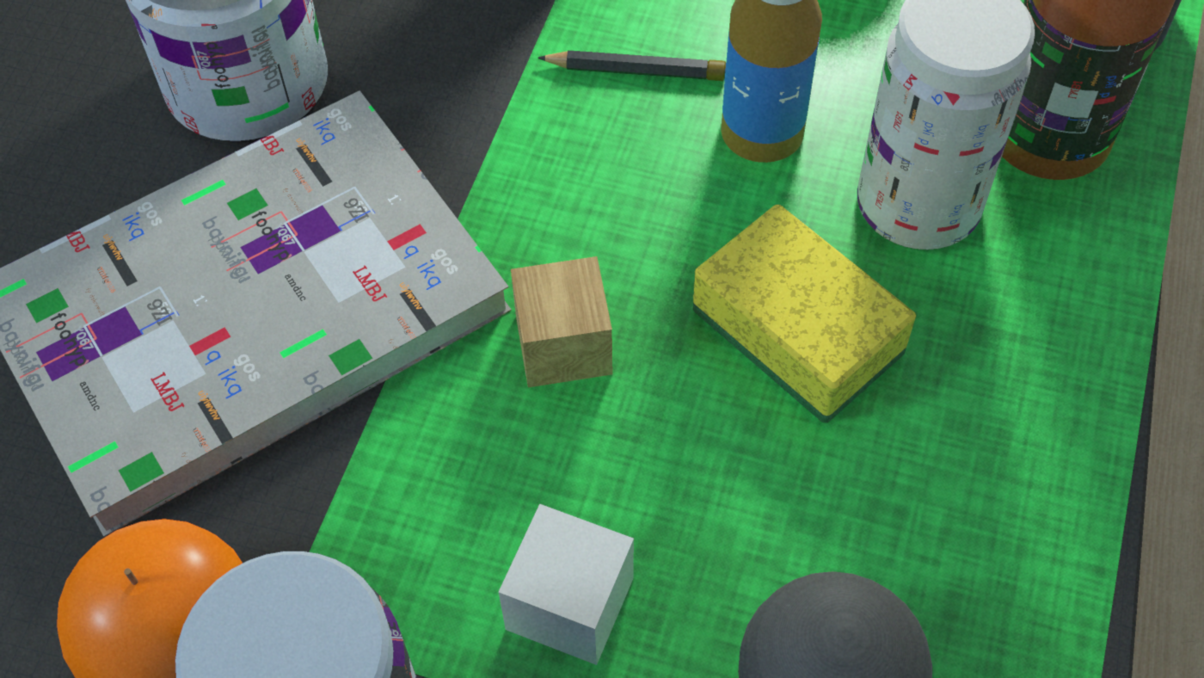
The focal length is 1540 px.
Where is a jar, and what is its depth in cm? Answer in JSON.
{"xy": [942, 117], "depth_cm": 65.3}
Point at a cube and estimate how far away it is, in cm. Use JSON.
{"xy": [568, 583], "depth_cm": 61.0}
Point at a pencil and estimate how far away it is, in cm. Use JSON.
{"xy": [639, 64], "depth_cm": 79.3}
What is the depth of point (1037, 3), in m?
0.689
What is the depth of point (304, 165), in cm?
74.7
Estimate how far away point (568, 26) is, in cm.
81.9
